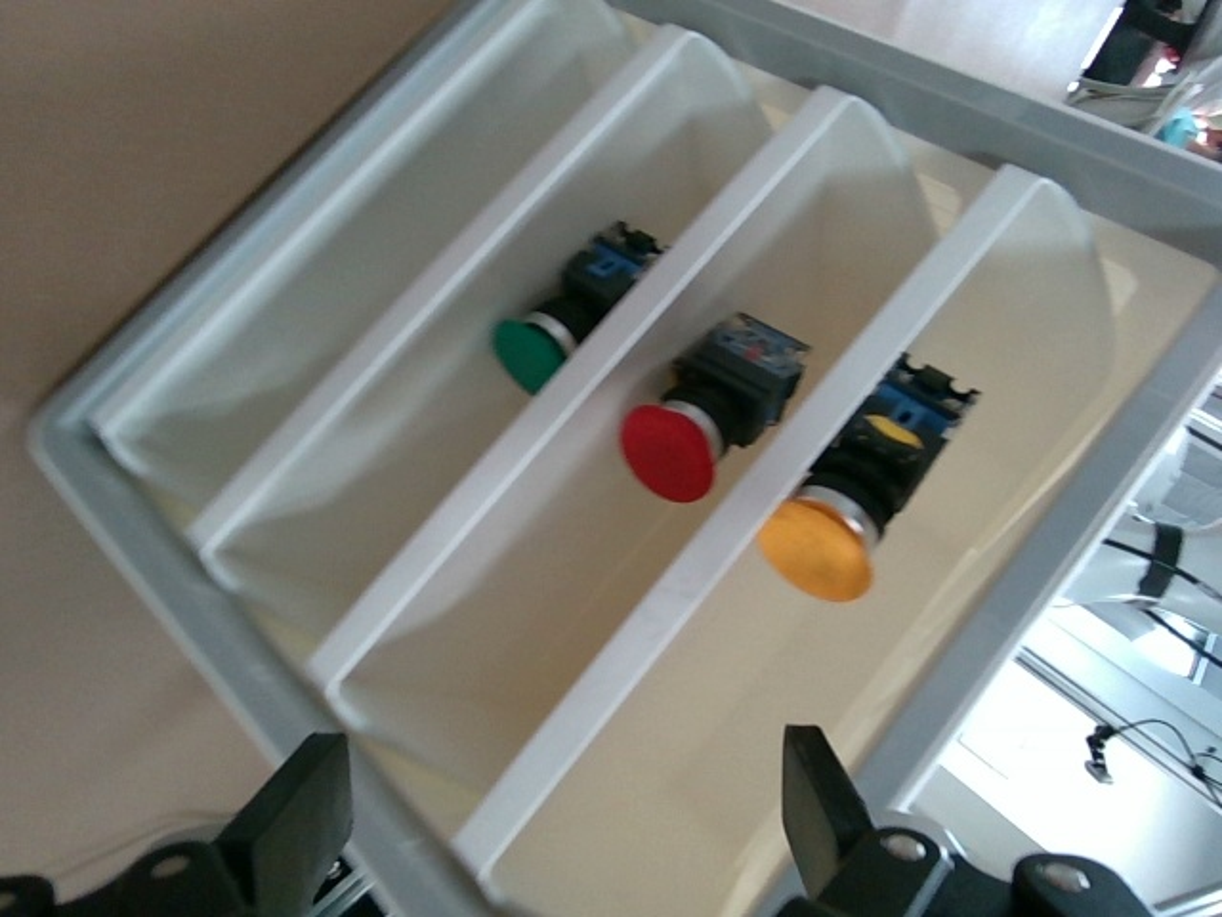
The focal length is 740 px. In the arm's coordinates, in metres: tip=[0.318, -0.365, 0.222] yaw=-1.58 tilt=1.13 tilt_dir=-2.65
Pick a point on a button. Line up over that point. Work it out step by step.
Button: pixel (835, 522)
Spot straight below the gripper: (101, 261)
Offset right in the picture ≈ 0.097 m
Offset up in the picture ≈ -0.015 m
Picture right, in the arm's axes = (cos(yaw), sin(yaw)) = (cos(-1.58), sin(-1.58)) = (-0.009, -1.000)
Picture up, in the arm's axes = (-sin(yaw), cos(yaw)) = (1.000, -0.009)
Move = offset right · picture right + offset up · picture up = 0.097 · (-0.009, -1.000) + (-0.015) · (1.000, -0.009) = (-0.016, -0.097) m
Target = tip + move = (0.318, -0.365) + (-0.016, -0.097) = (0.302, -0.462) m
Distance to move = √((-0.016)² + (-0.097)²) = 0.098 m
Lined up before moving (within 0.02 m)? 0.098 ≥ 0.02, so no
